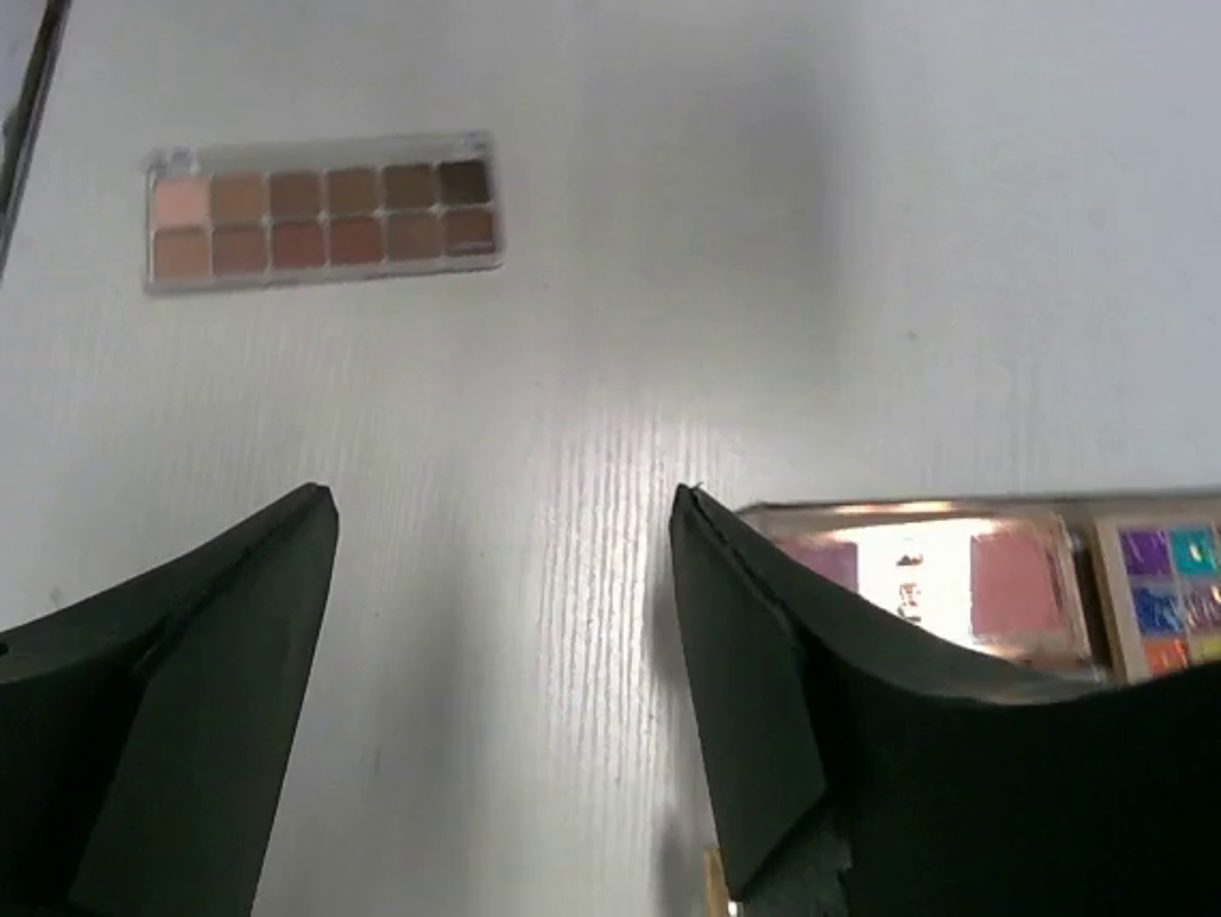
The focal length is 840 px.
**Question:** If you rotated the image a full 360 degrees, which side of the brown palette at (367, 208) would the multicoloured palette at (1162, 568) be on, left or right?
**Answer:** right

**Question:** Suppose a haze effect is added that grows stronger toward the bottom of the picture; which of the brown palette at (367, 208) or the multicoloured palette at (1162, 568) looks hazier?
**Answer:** the multicoloured palette

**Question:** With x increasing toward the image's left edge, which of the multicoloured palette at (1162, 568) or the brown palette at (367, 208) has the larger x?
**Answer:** the brown palette

